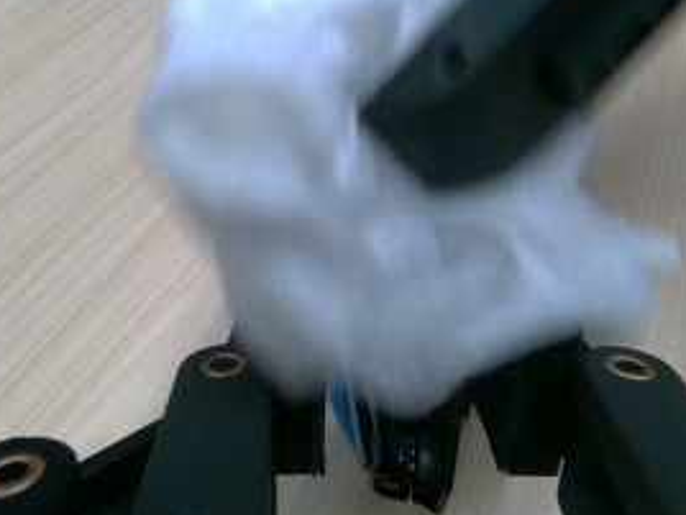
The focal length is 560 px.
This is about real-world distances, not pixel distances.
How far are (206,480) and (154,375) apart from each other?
0.324 feet

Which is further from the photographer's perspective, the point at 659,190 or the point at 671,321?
the point at 659,190

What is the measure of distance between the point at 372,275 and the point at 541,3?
3.5 centimetres

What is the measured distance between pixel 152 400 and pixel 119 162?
0.096m

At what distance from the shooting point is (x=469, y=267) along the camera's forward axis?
6.5 cm

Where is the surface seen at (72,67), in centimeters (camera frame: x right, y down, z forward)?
(-11.8, -8.3, 23.9)

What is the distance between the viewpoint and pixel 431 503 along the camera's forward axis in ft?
0.285

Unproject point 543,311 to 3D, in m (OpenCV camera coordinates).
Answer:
(0.024, 0.006, 0.066)

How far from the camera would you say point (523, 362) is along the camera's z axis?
7.3 centimetres

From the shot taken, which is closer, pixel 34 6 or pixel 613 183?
pixel 613 183

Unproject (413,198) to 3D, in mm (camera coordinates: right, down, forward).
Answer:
(8, -6, 61)

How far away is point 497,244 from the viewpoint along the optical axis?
0.210 feet

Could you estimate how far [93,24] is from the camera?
260 millimetres

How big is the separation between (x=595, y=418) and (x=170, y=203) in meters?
0.150

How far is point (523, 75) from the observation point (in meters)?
0.063

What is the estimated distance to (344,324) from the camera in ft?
0.208

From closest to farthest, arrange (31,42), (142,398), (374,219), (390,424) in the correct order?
(374,219) → (390,424) → (142,398) → (31,42)

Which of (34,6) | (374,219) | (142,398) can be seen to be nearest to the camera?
(374,219)

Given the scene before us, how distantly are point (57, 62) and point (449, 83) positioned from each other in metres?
0.239

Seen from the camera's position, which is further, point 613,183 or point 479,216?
point 613,183

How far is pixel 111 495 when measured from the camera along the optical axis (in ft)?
0.213

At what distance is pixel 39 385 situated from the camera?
5.77 inches
